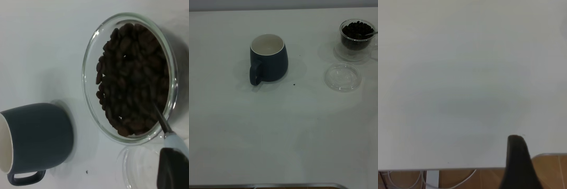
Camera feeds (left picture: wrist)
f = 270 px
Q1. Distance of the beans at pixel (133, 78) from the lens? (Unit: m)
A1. 0.191m.

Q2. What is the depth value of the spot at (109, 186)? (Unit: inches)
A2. 12.6in.

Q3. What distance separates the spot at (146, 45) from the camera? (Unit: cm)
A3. 17.8cm.

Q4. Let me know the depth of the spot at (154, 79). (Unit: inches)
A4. 7.0in.

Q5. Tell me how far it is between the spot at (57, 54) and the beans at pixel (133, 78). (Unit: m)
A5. 0.215m.

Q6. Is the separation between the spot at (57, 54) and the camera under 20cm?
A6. Nope.

